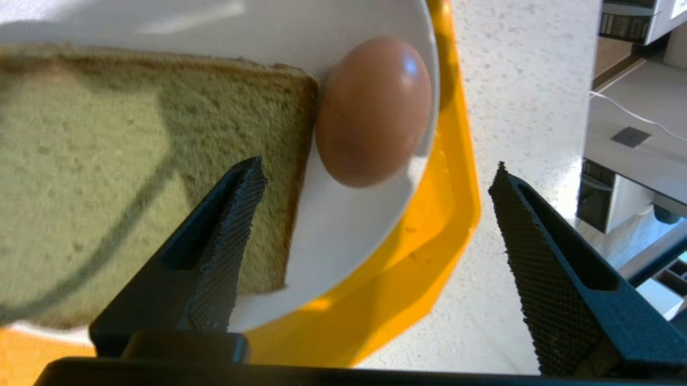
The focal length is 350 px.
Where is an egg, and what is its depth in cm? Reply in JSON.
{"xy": [373, 109], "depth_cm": 11.8}
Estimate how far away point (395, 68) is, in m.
0.12
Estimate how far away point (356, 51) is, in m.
0.12
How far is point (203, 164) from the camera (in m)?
0.12
